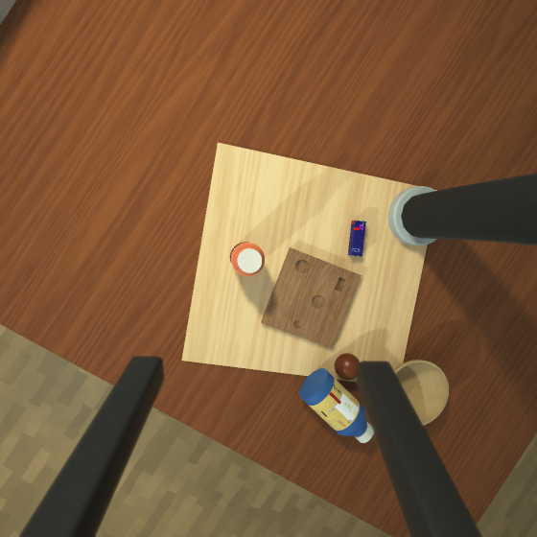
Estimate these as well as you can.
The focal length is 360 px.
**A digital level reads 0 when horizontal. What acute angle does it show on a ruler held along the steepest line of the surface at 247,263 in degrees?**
0

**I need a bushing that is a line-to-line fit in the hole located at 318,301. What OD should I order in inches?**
0.8

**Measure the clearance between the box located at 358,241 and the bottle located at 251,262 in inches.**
5.4

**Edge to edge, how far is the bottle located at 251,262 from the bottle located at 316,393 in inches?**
7.3

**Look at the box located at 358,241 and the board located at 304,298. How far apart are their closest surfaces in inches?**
0.9

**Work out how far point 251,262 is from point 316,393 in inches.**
8.5

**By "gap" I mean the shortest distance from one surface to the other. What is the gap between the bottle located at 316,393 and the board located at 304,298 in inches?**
1.3

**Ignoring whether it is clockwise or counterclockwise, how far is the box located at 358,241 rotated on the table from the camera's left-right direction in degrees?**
85

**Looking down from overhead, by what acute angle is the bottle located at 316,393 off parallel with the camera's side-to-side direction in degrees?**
46

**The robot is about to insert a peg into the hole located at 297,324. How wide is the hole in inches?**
0.5

